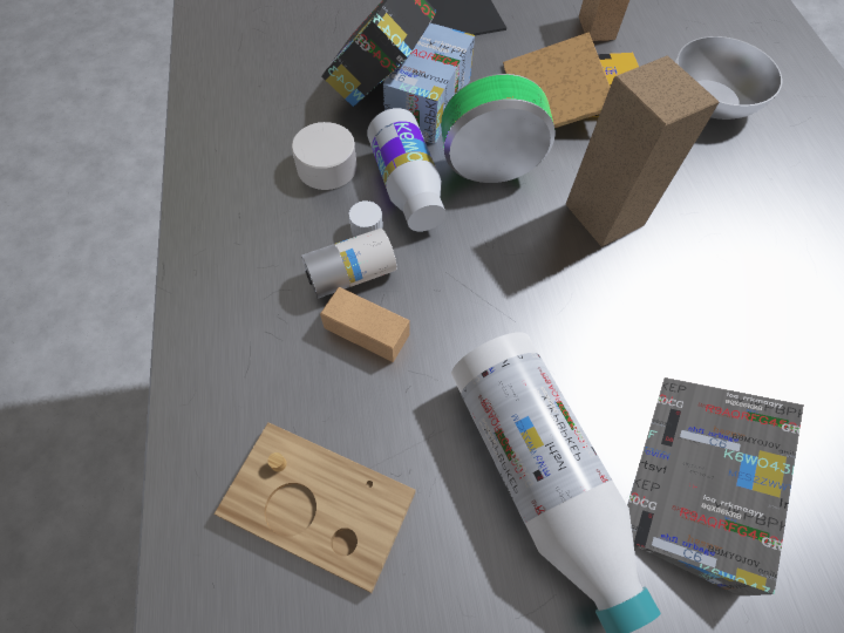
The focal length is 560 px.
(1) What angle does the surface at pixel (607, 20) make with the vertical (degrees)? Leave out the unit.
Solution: 0
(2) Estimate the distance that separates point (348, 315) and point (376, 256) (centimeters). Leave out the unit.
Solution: 4.9
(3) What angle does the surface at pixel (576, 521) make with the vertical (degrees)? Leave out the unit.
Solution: 70
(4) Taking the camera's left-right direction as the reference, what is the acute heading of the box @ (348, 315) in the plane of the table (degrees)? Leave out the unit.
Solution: 27
